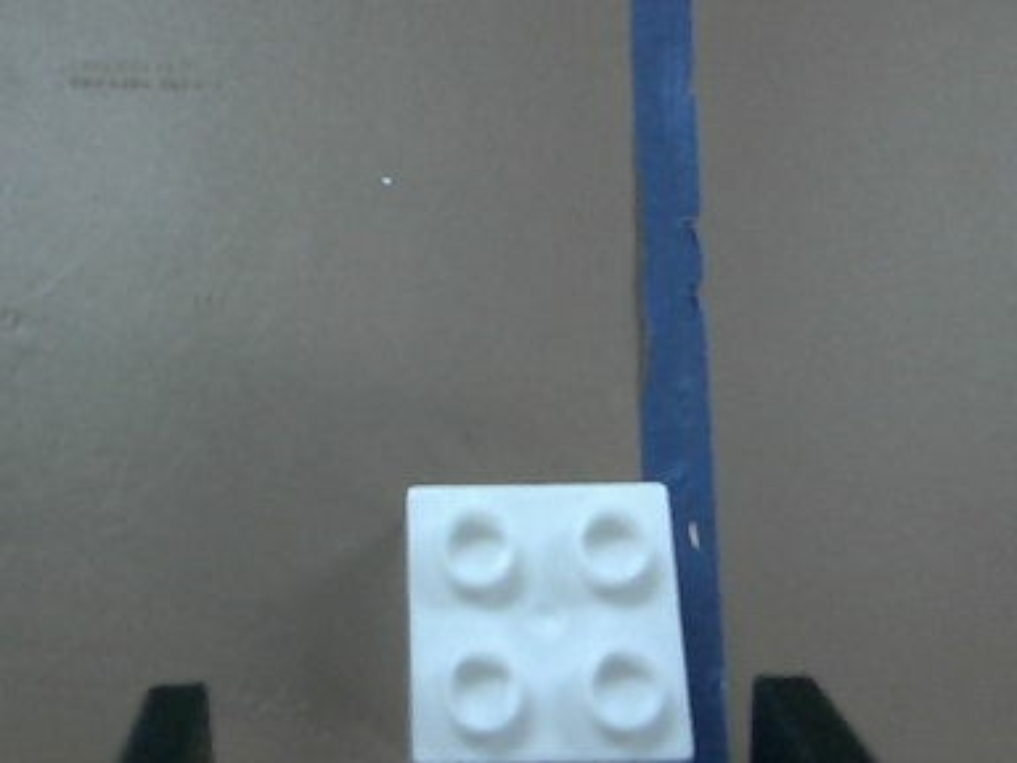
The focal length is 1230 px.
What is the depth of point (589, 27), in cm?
19.7
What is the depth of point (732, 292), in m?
0.181
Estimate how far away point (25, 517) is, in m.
0.167
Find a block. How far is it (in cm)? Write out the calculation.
Location: (544, 586)
Edges: (412, 627), (679, 623)
Span in the image = sqrt((679 - 412)^2 + (627 - 623)^2) = 267 px
Physical span ≈ 3.1 cm
Distance from the camera = focal length * physical span / span in the image = 1230 * 3.1 / 267 = 14.3 cm
